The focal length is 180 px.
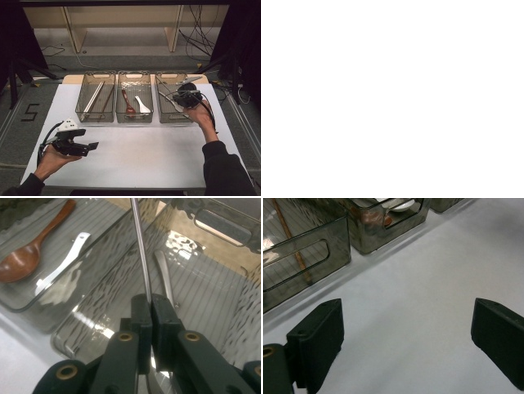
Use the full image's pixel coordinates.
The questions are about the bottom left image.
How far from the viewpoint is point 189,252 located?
0.942ft

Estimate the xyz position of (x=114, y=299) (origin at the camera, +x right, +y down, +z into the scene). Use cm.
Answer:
(-2.1, 0.5, 23.4)

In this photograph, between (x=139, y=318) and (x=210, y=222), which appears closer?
(x=139, y=318)

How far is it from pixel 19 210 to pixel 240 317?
0.341m

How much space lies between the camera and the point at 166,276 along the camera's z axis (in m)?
0.259

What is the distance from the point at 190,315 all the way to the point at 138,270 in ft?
0.312

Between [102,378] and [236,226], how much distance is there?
276mm

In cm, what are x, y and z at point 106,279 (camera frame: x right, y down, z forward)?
(-2.3, -1.6, 16.8)

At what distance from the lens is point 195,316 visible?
236 mm

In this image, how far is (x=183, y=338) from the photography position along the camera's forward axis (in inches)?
2.76

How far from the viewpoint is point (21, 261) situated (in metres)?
0.222

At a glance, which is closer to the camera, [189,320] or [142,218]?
[189,320]

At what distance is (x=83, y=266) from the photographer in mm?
185

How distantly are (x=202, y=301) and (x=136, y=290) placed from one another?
9.4 centimetres

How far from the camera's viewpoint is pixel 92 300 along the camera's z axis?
16.6 cm

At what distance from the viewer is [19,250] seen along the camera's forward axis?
0.227 meters

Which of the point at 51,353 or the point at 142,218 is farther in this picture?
the point at 142,218
